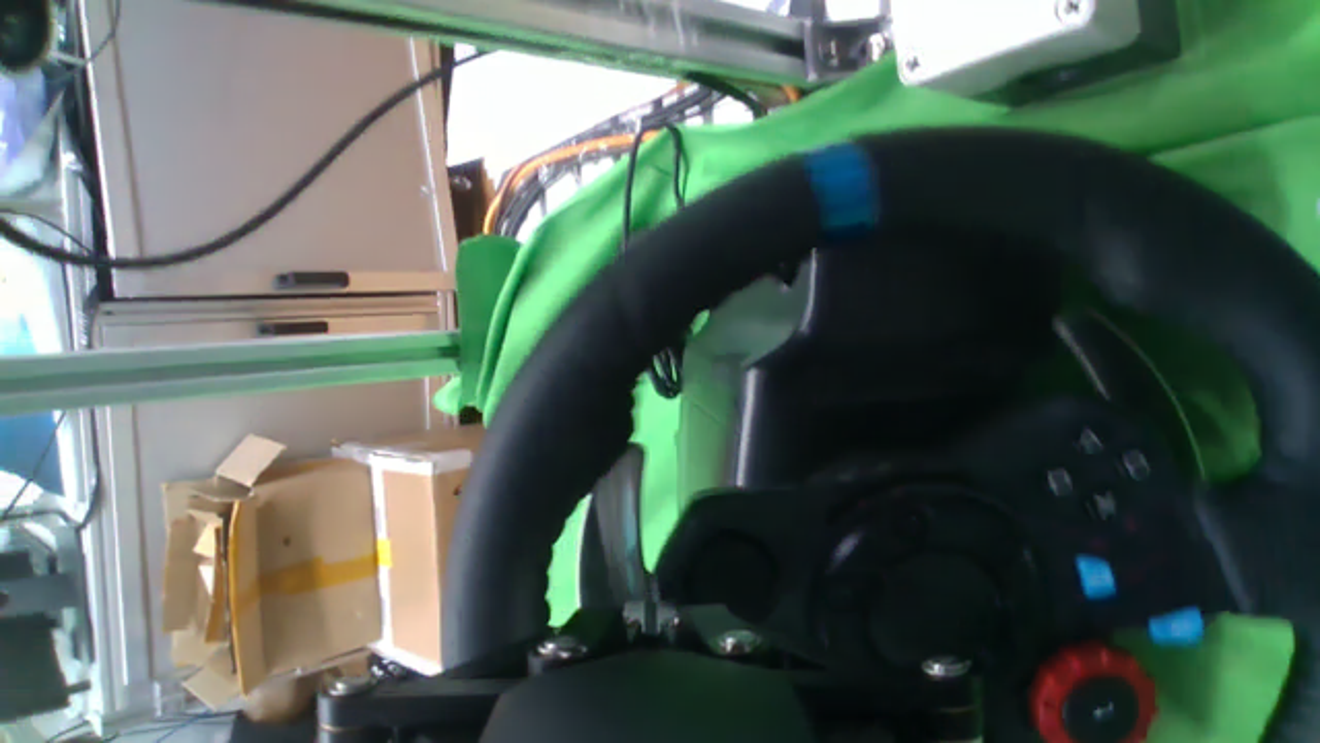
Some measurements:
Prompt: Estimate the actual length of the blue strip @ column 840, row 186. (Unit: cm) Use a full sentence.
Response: The object referred to as the blue strip @ column 840, row 186 is roughly 2.3cm long.

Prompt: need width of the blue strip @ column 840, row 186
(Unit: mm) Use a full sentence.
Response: The blue strip @ column 840, row 186 measures 16mm across.

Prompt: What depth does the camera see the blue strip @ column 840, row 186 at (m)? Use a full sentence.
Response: The camera sees the blue strip @ column 840, row 186 at a depth of 0.235m.

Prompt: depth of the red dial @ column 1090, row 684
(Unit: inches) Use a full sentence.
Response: The z-distance from the camera to the red dial @ column 1090, row 684 is 10.4in.

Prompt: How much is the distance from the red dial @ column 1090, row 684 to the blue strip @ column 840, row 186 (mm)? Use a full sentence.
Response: The distance separating the red dial @ column 1090, row 684 and the blue strip @ column 840, row 186 is roughly 157mm.

